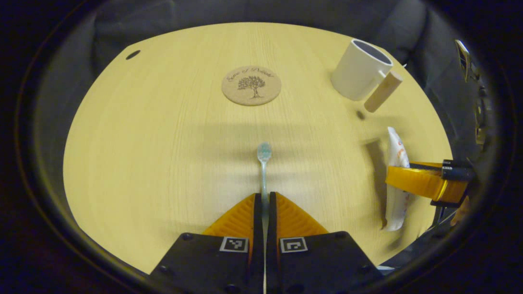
the round coaster real width: 9.4 cm
the round coaster depth: 23.1 cm
